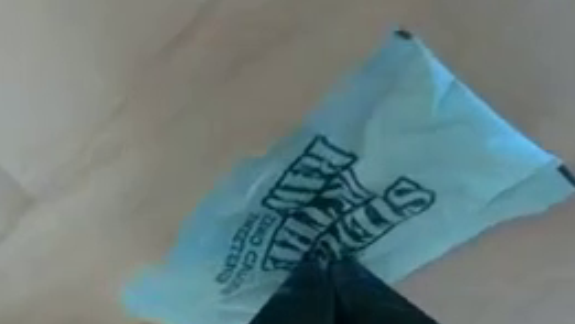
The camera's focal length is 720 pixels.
Tell me how far into the scene pixel (569,175) sits, measured from the camera.
8.9 centimeters
I want to know how far pixel (565,104) is from the camera.
8.5 centimeters
Estimate the distance between the camera and pixel (250,133).
9.0 centimeters
